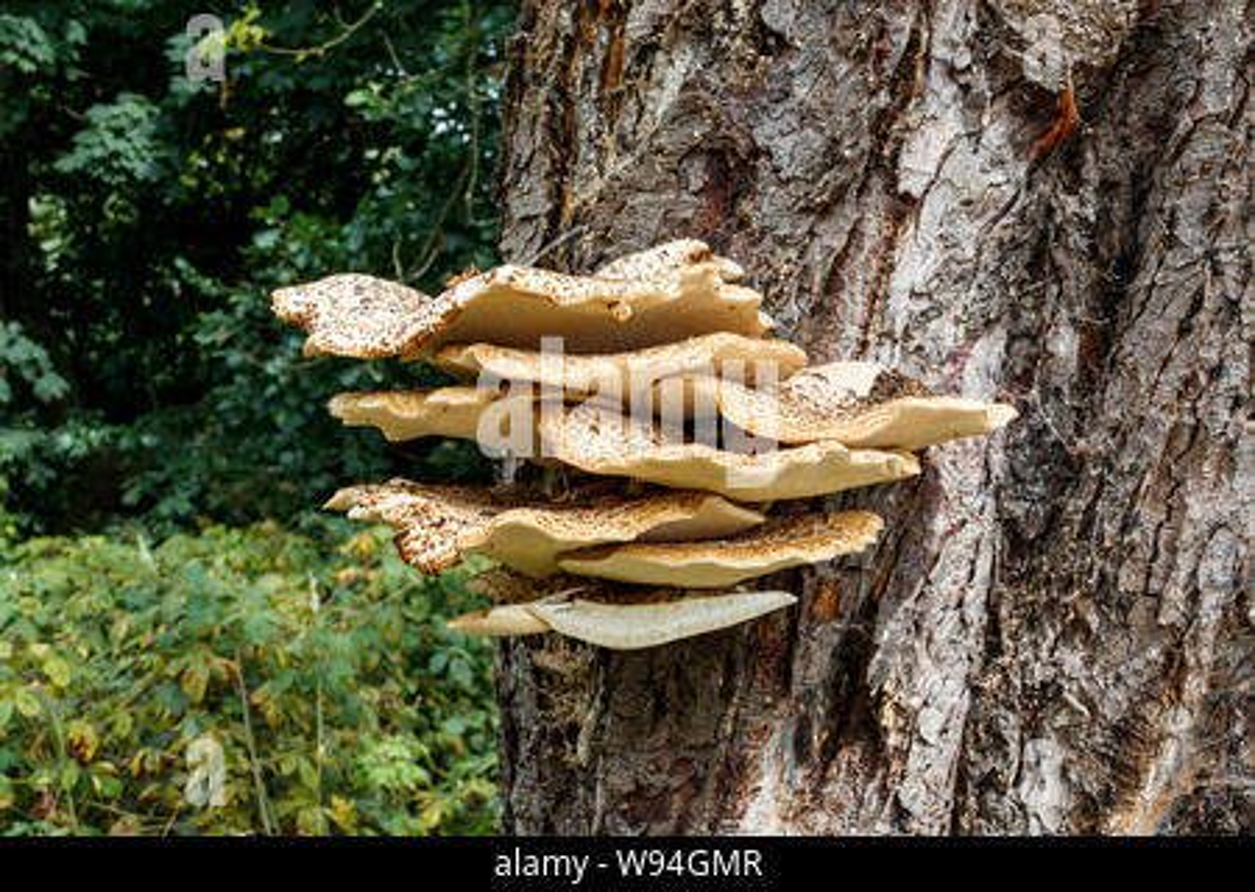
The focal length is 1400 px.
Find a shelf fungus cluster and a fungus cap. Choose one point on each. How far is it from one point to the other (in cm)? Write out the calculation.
Shelf fungus cluster: at (626, 441), depth ≈ 90.7 cm
Fungus cap: at (525, 308), depth ≈ 91.5 cm
Offset in the image plane ≈ 11.0 cm
Depth offset = 91.5 − 90.7 = 0.8 cm
Distance = √(offset in the image plane² + depth offset²) = √(11.0² + 0.8²) = 11.0 cm
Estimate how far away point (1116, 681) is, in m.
1.089
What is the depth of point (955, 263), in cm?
107.6
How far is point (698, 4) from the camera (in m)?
1.061
